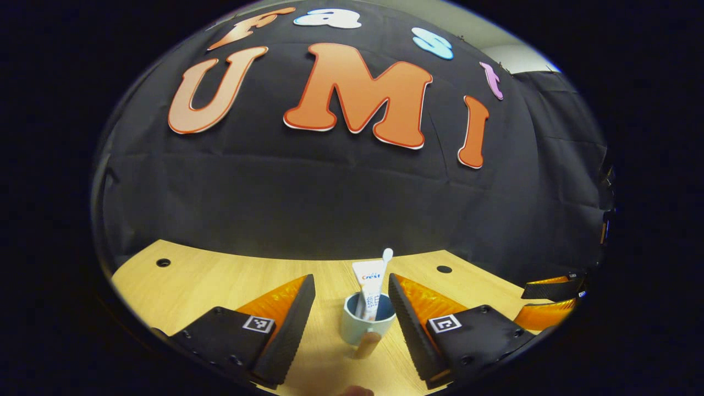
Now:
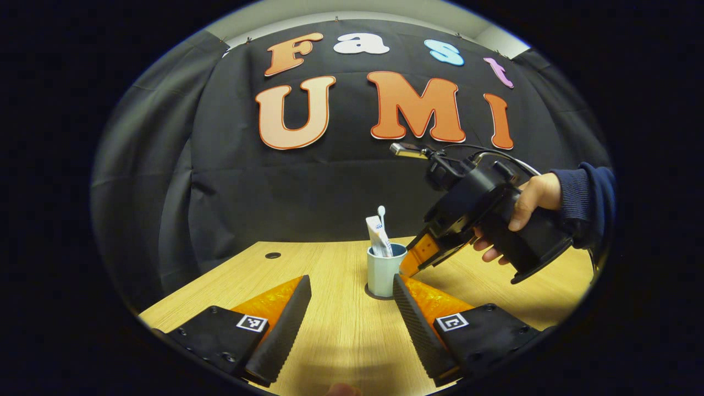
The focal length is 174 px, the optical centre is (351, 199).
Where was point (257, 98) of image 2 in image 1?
[185, 73]
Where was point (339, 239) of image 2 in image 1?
[236, 252]
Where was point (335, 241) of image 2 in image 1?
[231, 253]
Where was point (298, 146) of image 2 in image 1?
[195, 130]
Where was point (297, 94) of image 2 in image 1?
[220, 67]
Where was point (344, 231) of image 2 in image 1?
[242, 243]
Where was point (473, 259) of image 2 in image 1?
hidden
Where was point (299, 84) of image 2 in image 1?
[227, 56]
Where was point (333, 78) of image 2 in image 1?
[266, 48]
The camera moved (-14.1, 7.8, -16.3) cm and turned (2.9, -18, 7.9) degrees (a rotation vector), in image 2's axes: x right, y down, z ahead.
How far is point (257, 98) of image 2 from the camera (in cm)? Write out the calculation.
Same point in image 1: (185, 73)
Lens distortion: too large to triangulate
Estimated depth ≈ 54.8 cm
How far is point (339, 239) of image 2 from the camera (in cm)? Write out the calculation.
Same point in image 1: (236, 252)
Lens distortion: too large to triangulate
Estimated depth ≈ 69.8 cm
